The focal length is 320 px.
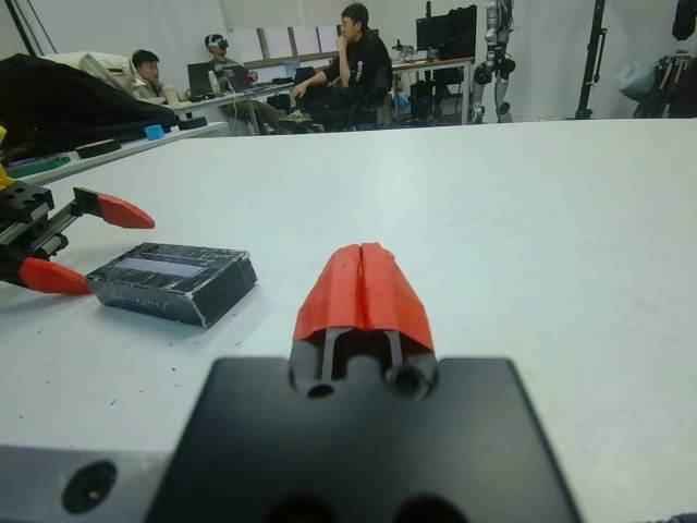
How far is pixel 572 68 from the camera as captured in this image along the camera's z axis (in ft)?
7.558

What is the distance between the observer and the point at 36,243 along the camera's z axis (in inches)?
10.54

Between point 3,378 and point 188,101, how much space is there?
244.2 cm

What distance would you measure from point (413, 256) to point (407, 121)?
3318mm

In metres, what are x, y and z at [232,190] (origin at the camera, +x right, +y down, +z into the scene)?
(-0.181, -0.132, 0.464)

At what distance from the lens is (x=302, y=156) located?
1.930 feet

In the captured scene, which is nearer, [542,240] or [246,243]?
[542,240]

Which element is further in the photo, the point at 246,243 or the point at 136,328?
the point at 246,243

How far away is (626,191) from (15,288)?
57.1 centimetres

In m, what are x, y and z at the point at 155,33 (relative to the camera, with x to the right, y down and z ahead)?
(-1.558, -1.904, 2.437)

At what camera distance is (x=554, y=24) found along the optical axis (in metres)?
2.223

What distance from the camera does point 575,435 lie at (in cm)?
12.1

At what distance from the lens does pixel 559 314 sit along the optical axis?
0.573 ft

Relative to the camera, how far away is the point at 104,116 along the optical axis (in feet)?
3.272

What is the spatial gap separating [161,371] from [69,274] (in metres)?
0.156

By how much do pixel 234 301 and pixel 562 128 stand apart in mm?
579

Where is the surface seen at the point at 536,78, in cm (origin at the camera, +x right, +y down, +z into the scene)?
(134.1, -153.5, 243.6)

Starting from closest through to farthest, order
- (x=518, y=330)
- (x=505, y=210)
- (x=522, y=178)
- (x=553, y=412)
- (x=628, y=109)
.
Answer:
1. (x=553, y=412)
2. (x=518, y=330)
3. (x=505, y=210)
4. (x=522, y=178)
5. (x=628, y=109)

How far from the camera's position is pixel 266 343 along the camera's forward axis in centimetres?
18.6

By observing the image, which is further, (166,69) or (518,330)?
(166,69)

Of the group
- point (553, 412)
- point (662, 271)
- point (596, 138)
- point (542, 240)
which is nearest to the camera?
point (553, 412)

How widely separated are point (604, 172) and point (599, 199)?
0.273ft

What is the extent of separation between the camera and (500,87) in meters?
2.119
